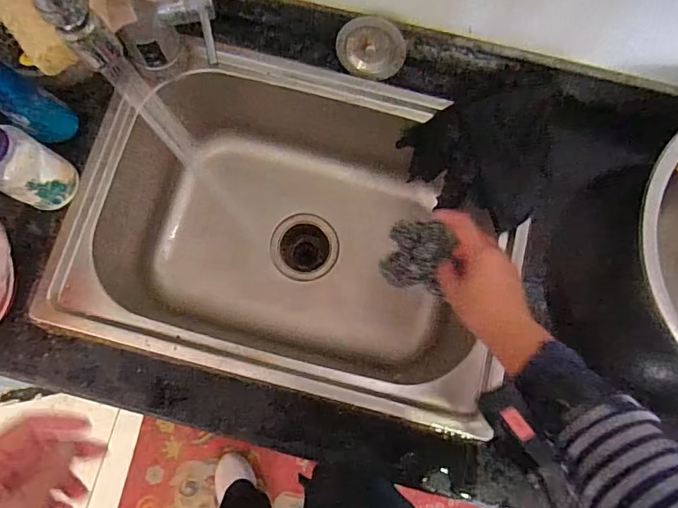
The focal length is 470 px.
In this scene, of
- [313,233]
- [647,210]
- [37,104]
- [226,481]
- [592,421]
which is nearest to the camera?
[592,421]

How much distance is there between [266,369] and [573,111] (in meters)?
0.550

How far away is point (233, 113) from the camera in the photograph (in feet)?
2.376

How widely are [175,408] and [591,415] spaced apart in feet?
1.350

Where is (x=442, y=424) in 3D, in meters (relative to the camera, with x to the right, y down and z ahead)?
(0.115, 0.190, 0.533)

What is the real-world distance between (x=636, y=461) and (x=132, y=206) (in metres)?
0.606

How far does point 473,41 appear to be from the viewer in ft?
1.821

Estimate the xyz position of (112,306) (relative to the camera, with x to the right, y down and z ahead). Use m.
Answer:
(-0.265, 0.061, 0.546)

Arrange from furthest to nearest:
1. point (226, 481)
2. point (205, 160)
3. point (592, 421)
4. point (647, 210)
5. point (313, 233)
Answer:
point (226, 481) → point (313, 233) → point (205, 160) → point (647, 210) → point (592, 421)

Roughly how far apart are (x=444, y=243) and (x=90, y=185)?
0.426 metres

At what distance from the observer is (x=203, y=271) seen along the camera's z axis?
0.749 meters

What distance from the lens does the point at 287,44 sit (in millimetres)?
620

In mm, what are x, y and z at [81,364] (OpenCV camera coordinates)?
(-291, 125, 529)

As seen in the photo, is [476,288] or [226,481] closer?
[476,288]

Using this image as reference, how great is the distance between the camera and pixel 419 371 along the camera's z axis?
0.730 meters

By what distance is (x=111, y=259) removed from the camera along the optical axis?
0.594 metres

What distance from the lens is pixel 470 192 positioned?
622 millimetres

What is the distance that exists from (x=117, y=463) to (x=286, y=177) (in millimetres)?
948

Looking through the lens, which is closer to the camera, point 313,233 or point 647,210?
point 647,210

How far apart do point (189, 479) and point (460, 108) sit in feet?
3.630

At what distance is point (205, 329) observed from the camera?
745 mm

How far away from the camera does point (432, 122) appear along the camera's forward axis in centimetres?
61.8

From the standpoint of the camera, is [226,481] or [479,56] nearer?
[479,56]
